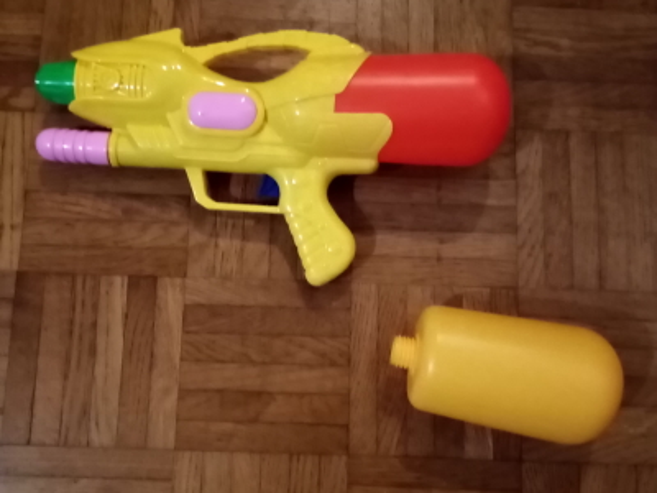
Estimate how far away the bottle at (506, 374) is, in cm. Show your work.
Endpoints: (392, 346), (622, 396)
Actual size ≈ 18.2 cm
Size in the image = √((622 - 392)² + (396 - 346)²) = 235 px
Focal length ≈ 490 px
Distance = focal length · actual size / size in the image = 490 · 18.2 / 235 = 37.9 cm
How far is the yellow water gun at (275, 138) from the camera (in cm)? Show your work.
Endpoints: (34, 77), (498, 144)
Actual size ≈ 37.3 cm
Size in the image = √((498 - 34)² + (144 - 77)²) = 469 px
Distance = focal length · actual size / size in the image = 490 · 37.3 / 469 = 39.0 cm
